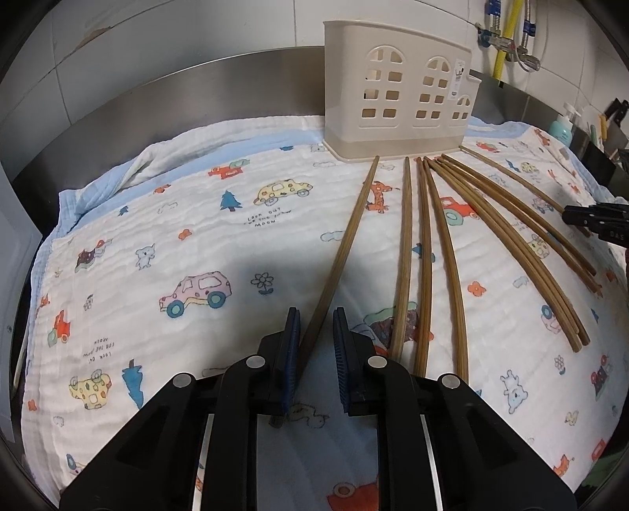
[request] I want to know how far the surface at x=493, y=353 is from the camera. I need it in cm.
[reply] 10.8
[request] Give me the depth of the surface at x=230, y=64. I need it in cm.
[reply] 20.0
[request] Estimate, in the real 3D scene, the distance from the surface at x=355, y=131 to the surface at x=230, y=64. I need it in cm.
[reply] 16.9
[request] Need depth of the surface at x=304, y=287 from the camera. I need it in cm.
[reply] 14.1
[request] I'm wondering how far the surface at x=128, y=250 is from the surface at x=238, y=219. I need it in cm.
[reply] 10.5
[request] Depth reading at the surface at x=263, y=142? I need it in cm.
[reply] 25.4
